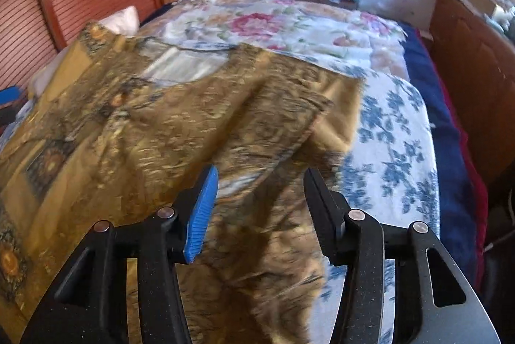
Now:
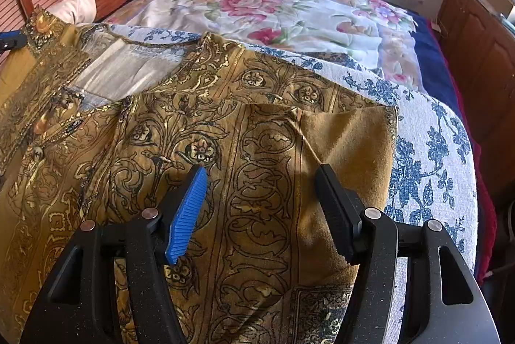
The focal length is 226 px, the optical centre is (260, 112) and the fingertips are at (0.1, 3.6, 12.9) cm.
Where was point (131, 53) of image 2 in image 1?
[187, 56]
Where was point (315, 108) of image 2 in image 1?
[313, 81]
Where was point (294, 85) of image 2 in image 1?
[300, 70]
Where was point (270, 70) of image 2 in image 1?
[286, 63]
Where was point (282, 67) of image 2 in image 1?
[293, 61]
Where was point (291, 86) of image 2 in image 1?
[299, 71]
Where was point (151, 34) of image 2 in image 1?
[198, 44]
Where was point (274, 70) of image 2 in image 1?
[289, 63]
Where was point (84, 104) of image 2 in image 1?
[157, 86]
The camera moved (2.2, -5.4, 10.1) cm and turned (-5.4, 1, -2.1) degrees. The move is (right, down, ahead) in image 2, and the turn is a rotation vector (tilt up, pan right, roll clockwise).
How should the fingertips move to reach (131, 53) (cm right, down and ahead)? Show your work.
Same point in image 1: (187, 56)
Lens distortion: too large to triangulate
Depth: about 19.3 cm
Right of the camera: about -12.9 cm
Down from the camera: about -5.8 cm
From the fingertips = (right, down, depth) - fingertips = (-12.9, -5.8, 19.3) - (0.1, 3.6, 12.9) = (-13.0, -9.4, 6.4) cm
Is that point where the fingertips would close? no
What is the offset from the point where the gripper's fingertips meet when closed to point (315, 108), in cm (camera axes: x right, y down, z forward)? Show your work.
Same point in image 1: (313, 81)
Lens distortion: small
With the camera's turn undone = (313, 81) rotated by (5.4, -1, 2.1) degrees = (311, 61)
Shift in y = 61 - 108 = -47 px
Pixels from centre = 61 - 112 = -51 px
Depth = (focal length * move down - pixels from centre * move ahead) / shift = (226 * (-5.4) - (-51) * 10.1) / (-47) = (-1220.4 - (-515.1)) / (-47) = -705.3 / (-47) = 15.0 cm
Right of the camera = (x - centre x) * depth / focal length = (315 - 260) * 15.0 / 226 = 3.7 cm
Down from the camera = (y - centre y) * depth / focal length = (108 - 112) * 15.0 / 226 = -0.3 cm
From the fingertips = (right, down, depth) - fingertips = (3.7, -0.3, 15.0) - (0.1, 3.6, 12.9) = (3.6, -3.9, 2.1) cm
Is that point where the fingertips would close? no
